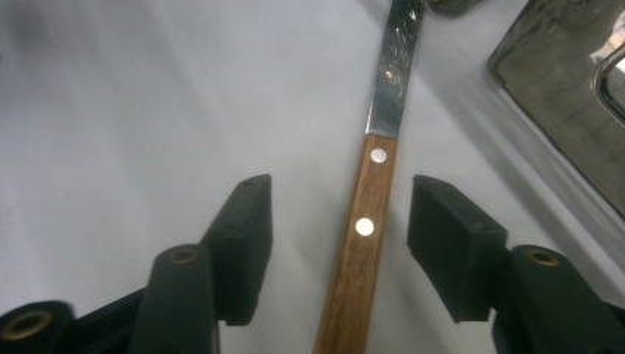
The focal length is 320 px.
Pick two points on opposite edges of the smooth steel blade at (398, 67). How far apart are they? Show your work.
Physical span ~ 1.3 cm
Edges: (379, 63), (410, 70)
Span in pixels = sqrt((410 - 379)**2 + (70 - 63)**2) = 32 px
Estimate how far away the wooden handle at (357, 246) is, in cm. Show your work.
Physical span ~ 1.4 cm
Edges: (341, 243), (380, 251)
Span in pixels = sqrt((380 - 341)**2 + (251 - 243)**2) = 40 px
Depth = focal length * physical span / span in pixels = 320 * 1.4 / 40 = 11.2 cm
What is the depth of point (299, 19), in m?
0.152
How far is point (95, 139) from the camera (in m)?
0.139
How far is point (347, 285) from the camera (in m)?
0.107
